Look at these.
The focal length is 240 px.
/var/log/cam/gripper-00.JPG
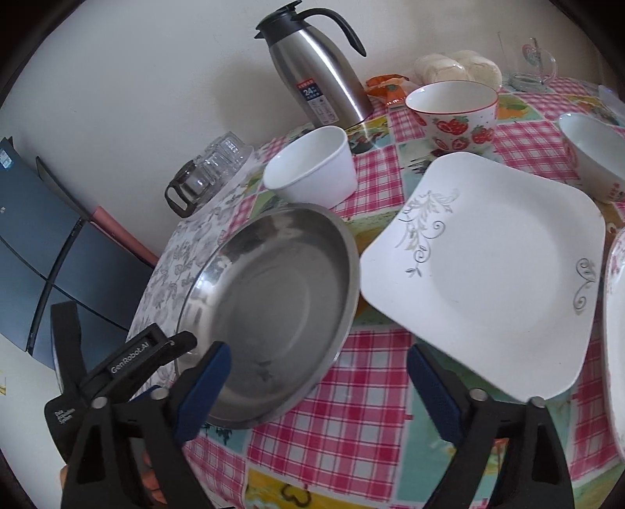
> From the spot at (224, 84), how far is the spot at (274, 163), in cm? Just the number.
43.3
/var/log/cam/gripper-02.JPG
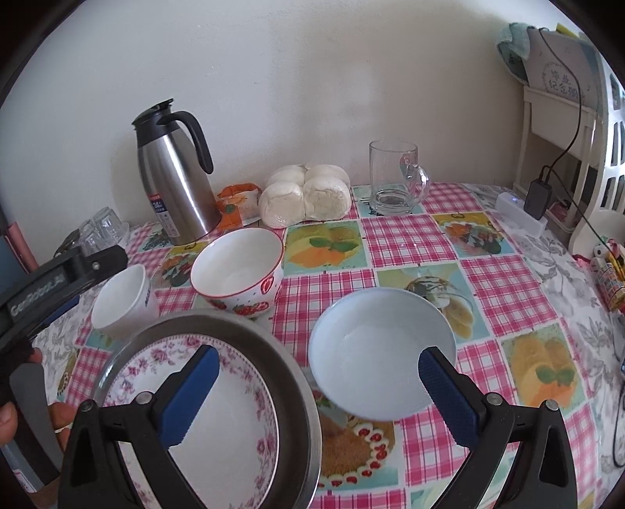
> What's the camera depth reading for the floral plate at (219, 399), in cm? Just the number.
17.7
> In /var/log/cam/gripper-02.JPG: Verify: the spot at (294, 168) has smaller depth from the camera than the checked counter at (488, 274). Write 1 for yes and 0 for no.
0
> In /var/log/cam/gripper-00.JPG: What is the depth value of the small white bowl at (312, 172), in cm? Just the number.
21.8
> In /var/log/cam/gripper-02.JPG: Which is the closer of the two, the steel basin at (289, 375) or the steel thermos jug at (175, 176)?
steel basin
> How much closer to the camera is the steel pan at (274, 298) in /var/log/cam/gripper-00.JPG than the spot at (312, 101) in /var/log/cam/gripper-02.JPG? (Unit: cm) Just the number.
14.8
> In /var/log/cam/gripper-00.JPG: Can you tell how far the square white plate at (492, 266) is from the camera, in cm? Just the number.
13.7
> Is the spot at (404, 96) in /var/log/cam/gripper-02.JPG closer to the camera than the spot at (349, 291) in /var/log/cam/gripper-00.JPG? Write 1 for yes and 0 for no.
0
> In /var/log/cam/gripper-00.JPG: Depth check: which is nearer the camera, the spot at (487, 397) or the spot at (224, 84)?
spot at (487, 397)
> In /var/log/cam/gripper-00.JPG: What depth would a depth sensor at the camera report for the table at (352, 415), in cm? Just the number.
14.2
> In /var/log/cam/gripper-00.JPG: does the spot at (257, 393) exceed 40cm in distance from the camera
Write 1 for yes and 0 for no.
0
